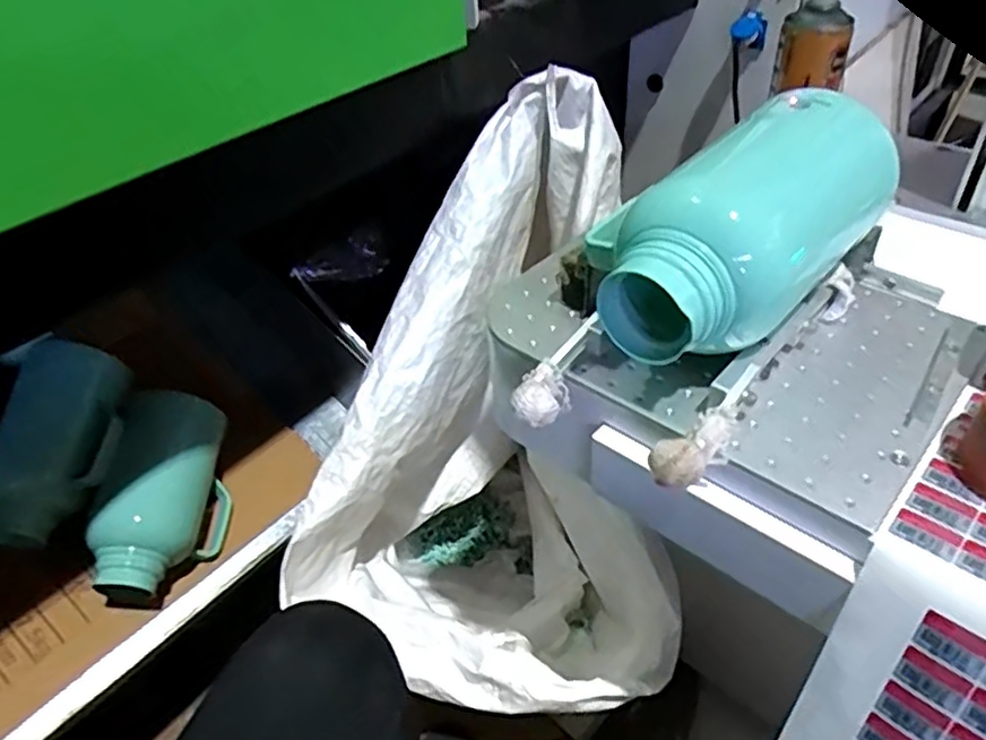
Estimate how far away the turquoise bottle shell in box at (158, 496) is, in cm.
90.4
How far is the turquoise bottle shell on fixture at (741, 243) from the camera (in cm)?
51.0
